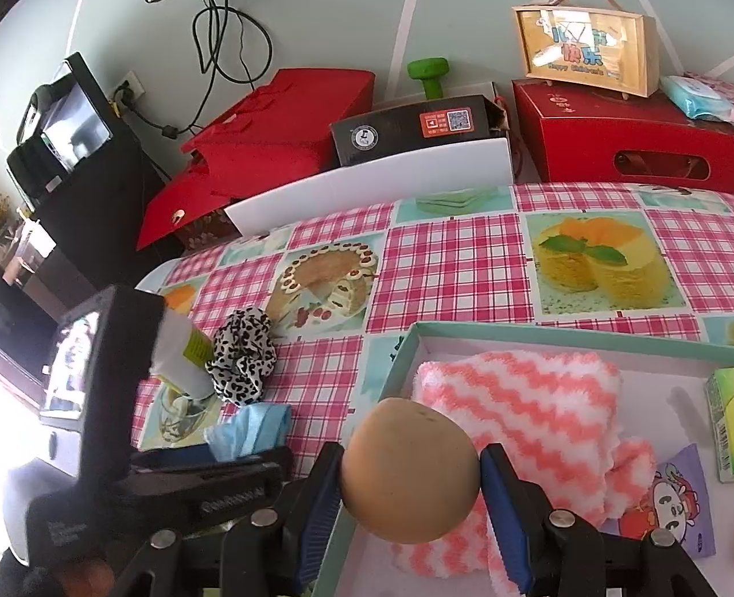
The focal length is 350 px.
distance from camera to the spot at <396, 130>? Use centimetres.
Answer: 37.9 cm or so.
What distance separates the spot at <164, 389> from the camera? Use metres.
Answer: Depth: 0.327 m.
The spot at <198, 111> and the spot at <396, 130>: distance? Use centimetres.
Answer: Around 58.9 cm, point to point.
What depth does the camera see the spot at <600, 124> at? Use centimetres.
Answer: It's 31.9 cm away.
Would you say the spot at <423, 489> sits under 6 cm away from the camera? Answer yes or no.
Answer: no
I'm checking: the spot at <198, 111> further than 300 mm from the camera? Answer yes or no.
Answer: yes
